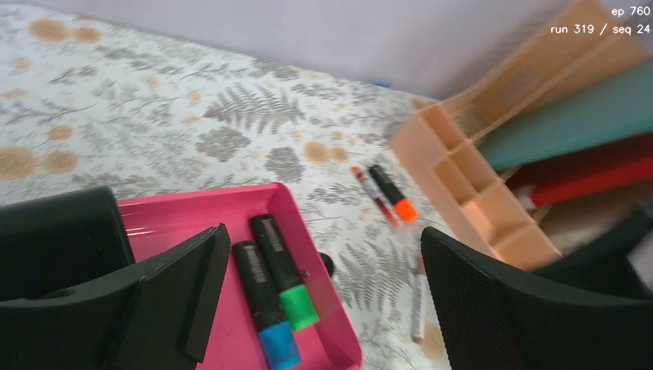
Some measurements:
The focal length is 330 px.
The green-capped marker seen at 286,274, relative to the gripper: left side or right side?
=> left
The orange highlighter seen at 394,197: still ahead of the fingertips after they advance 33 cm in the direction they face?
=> No.
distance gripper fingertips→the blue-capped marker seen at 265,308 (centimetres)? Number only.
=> 13.6
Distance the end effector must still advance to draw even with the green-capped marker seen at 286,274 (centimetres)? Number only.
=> 4.3
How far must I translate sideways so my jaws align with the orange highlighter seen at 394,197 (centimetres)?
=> right by 10.6
